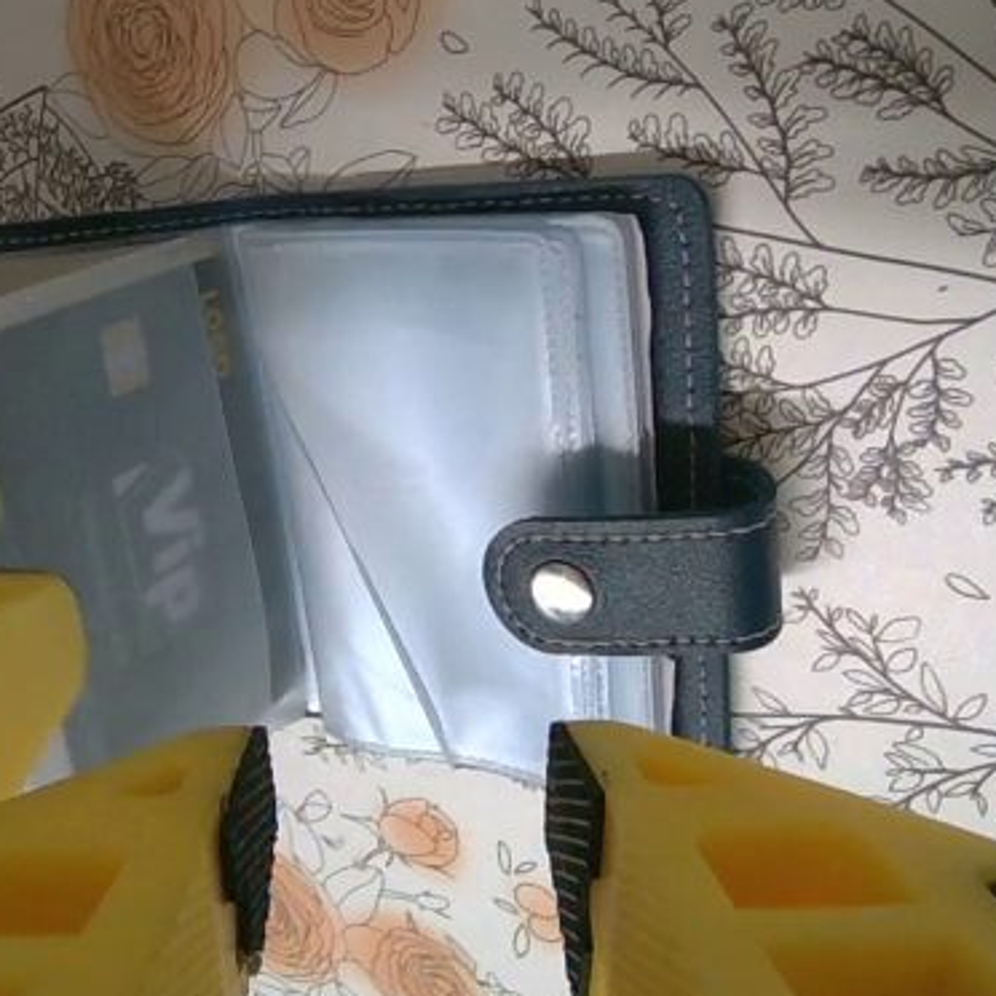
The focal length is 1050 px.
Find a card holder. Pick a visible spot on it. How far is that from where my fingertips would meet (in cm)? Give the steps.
Where the fingertips would meet: at (412, 769), depth ≈ 9.3 cm
Card holder: at (453, 386), depth ≈ 16.2 cm
Ahead = object depth - fingertip depth = 16.2 - 9.3 = 6.9 cm
Right of the fingertips ≈ 0.7 cm
Down from the fingertips ≈ -3.3 cm
Distance = √(ahead² + right² + down²) = √(6.9² + 0.7² + (-3.3)²) = 7.7 cm
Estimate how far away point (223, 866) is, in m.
0.07
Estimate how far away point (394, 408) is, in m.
0.17
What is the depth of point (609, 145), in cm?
14.9
